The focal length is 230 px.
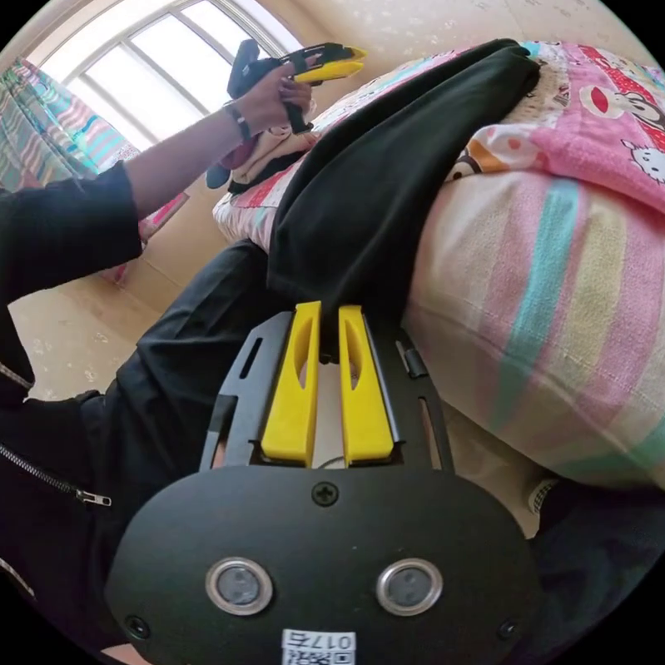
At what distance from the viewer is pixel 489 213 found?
4.61 inches

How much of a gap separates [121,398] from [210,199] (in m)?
1.449

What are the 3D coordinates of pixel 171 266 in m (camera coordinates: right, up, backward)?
(-1.053, 0.411, -1.256)

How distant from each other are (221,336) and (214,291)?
0.092 metres

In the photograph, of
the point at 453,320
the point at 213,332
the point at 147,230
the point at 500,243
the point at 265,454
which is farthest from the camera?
the point at 147,230

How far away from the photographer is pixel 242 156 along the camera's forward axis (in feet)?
1.712

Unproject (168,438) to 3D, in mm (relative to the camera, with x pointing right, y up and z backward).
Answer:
(-207, -139, -237)

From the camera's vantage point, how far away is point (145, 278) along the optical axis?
118.3 centimetres

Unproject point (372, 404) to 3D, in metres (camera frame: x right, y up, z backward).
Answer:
(0.013, -0.024, -0.074)

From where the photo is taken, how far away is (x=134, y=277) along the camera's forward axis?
1140 millimetres

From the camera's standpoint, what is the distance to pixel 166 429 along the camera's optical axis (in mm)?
243

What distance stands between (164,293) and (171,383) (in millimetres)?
1370

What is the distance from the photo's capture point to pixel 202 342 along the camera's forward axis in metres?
0.328

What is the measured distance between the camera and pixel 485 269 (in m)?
0.123

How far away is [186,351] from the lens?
0.314m

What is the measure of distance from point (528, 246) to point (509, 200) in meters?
0.035

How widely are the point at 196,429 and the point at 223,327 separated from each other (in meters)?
0.169

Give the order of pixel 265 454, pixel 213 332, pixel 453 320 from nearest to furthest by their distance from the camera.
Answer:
pixel 265 454 → pixel 453 320 → pixel 213 332

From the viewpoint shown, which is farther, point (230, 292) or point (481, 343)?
point (230, 292)

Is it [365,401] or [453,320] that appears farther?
[453,320]

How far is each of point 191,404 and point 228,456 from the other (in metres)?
0.283

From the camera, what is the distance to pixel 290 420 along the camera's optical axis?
0.069 meters

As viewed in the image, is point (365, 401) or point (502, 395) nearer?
point (365, 401)
